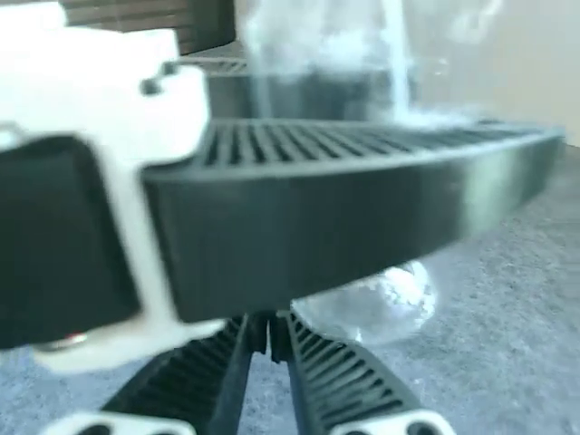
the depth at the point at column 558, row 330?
23.4 cm.
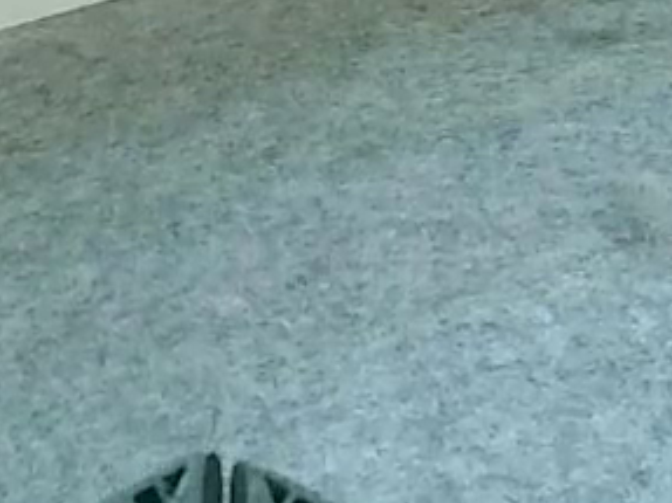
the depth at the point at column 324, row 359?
26.7 cm.
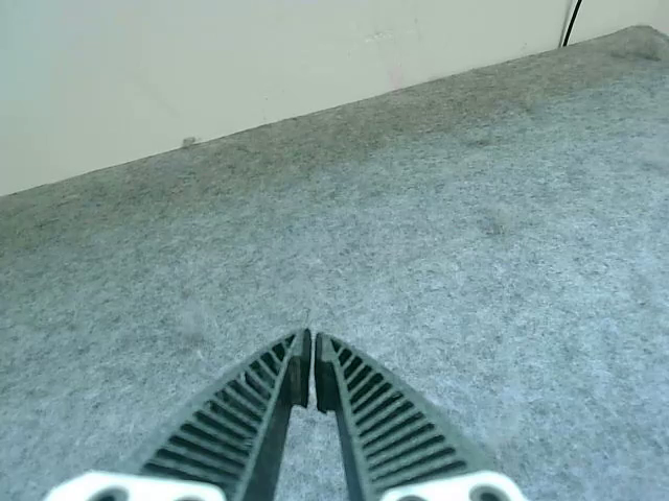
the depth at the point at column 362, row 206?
32.4 cm.
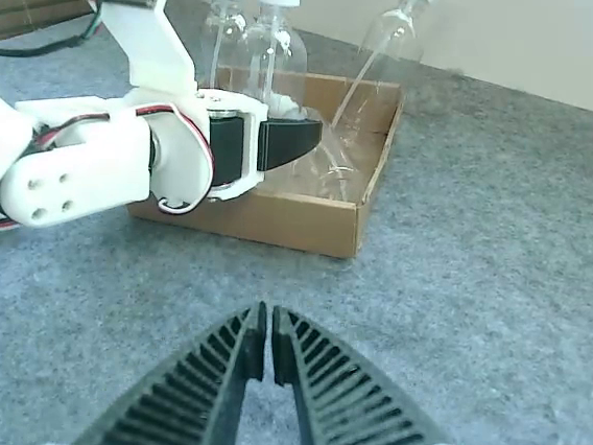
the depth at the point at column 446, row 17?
42.5 cm.
